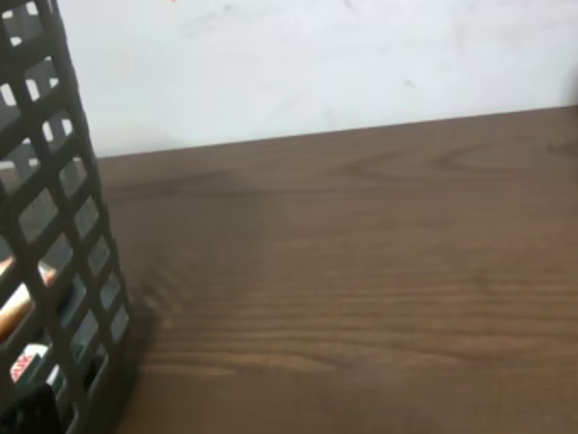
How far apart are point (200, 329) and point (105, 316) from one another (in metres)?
0.088

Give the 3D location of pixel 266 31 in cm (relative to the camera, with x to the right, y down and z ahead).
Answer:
(-2.2, -18.6, 55.4)

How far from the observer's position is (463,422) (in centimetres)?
27.2

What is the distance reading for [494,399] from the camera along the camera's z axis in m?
0.280

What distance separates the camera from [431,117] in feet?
1.917

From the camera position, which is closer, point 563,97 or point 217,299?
point 217,299

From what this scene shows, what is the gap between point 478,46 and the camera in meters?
0.539

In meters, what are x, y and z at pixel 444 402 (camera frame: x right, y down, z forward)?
(0.082, 0.097, 0.284)

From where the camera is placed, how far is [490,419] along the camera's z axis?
27.0 cm

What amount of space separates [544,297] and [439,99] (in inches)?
11.57

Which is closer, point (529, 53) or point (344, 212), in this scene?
point (344, 212)

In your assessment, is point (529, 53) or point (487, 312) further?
point (529, 53)

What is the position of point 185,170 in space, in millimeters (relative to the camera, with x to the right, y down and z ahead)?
(-108, -49, 585)

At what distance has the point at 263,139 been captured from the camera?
2.035ft

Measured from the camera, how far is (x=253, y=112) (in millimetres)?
601

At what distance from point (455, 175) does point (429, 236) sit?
3.78 inches

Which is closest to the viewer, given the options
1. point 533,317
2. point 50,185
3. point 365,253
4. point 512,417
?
point 50,185

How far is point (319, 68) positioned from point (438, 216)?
0.223 m

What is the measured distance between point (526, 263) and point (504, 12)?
28.1cm

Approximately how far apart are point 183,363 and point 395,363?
0.130 metres

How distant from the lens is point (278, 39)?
21.91 inches

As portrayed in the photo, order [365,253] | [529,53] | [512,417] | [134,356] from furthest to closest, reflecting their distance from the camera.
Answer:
[529,53] > [365,253] > [134,356] > [512,417]

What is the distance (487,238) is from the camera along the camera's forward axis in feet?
1.299
